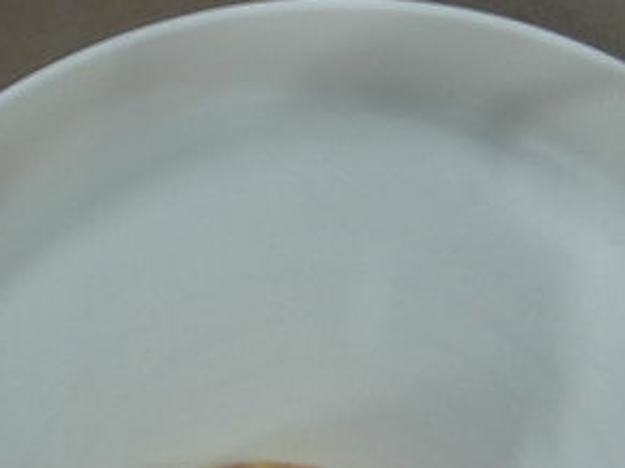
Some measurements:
### Is distance camera to point (525, 183) smaller than 68 mm?
nope

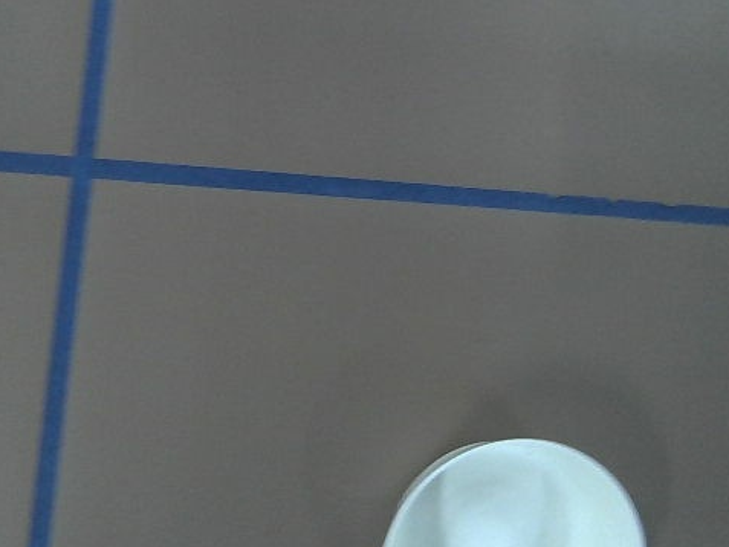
### Is distance camera to point (587, 482) smaller than 500 mm?
yep

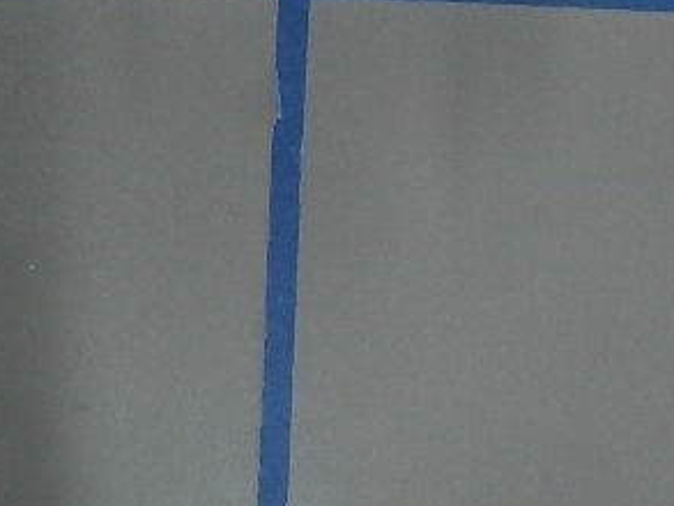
### Is distance camera to point (399, 77) smaller than 570 mm?
yep

